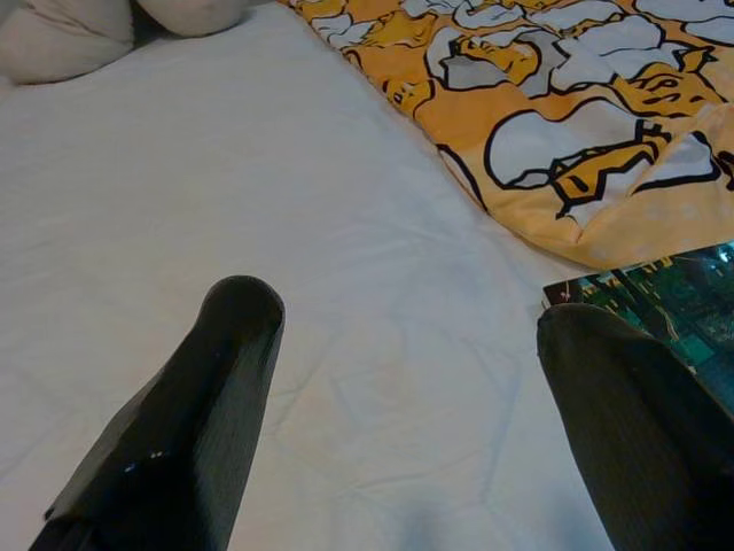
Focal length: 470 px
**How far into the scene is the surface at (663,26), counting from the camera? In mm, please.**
540 mm

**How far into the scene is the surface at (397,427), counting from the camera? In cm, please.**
26.0 cm

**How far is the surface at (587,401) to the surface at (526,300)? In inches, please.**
9.2 in

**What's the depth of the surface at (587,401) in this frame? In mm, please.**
83 mm

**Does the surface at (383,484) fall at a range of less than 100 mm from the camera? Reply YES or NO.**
NO

